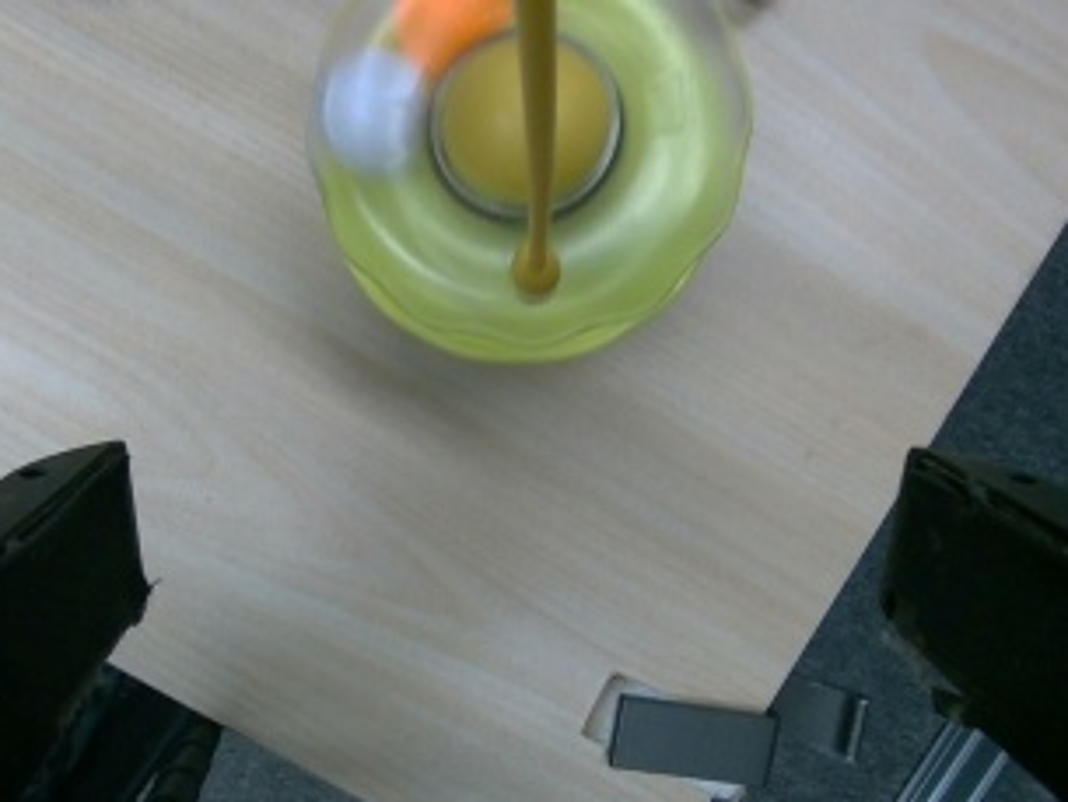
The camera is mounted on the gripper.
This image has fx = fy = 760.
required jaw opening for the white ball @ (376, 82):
0.02 m
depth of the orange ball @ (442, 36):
0.14 m
